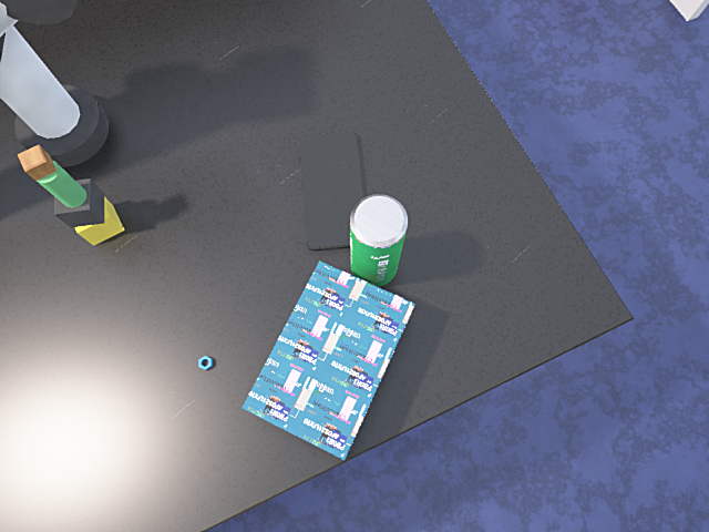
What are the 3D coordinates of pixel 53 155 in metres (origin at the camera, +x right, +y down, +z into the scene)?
(-0.352, -0.129, 0.621)

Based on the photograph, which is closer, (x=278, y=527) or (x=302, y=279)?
(x=302, y=279)

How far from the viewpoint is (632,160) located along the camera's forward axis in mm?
1457

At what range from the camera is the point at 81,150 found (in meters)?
0.631

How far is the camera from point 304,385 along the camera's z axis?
50.3 cm

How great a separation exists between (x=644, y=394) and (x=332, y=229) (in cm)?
101.5

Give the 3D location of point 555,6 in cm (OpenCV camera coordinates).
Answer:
(61.9, -80.0, 163.2)

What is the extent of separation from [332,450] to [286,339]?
4.42 inches

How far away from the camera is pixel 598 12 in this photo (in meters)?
1.624

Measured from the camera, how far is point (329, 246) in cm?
60.8

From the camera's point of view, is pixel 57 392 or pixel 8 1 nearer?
pixel 8 1

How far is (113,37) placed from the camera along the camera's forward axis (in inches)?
28.13

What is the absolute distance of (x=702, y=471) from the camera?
3.927ft

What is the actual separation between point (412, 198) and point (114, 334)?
0.372m

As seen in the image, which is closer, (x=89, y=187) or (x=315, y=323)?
(x=315, y=323)

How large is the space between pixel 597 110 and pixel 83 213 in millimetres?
1419

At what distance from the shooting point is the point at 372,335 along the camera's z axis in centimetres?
51.9
